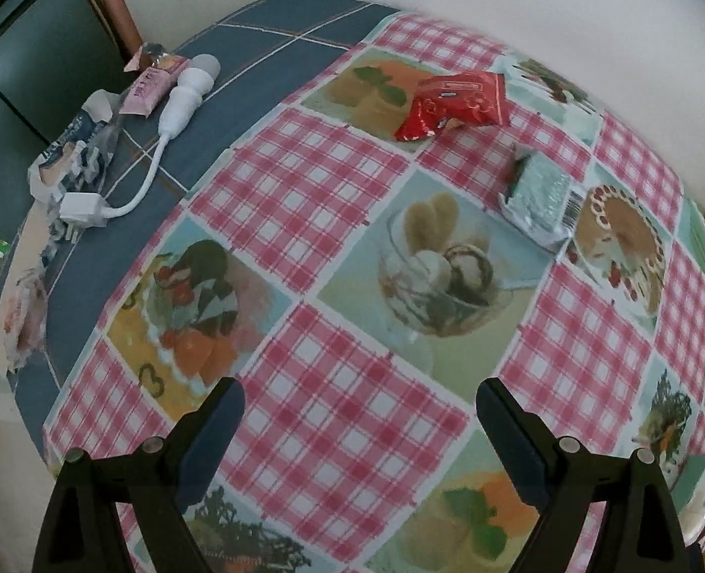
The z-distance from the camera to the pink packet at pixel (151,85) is 229 mm.
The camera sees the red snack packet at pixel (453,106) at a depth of 171 mm.
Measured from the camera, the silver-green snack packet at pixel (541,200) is 165 mm away.
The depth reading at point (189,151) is 224 mm.
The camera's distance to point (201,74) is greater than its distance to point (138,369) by 51 mm.
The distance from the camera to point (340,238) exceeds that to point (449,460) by 42 mm.
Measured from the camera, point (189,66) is 221 mm away.
